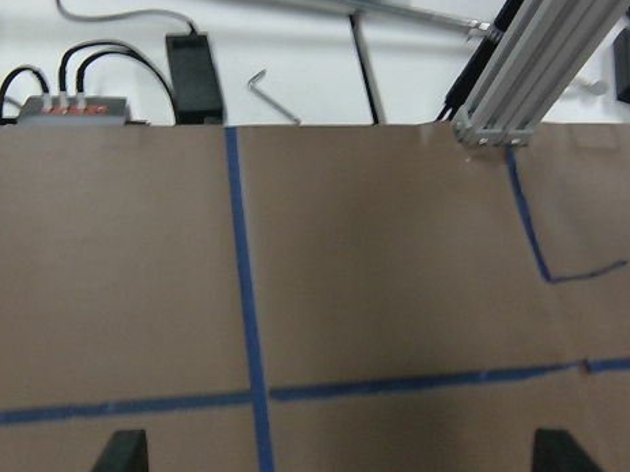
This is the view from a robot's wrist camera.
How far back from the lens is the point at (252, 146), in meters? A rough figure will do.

It's roughly 0.53 meters from the lens.

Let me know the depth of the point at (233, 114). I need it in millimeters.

Approximately 634 millimeters.

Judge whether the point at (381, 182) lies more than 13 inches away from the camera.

Yes.

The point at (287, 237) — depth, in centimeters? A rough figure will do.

Depth: 50 centimeters.

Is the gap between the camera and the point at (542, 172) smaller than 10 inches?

No.

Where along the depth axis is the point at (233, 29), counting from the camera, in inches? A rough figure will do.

It's roughly 27 inches from the lens.

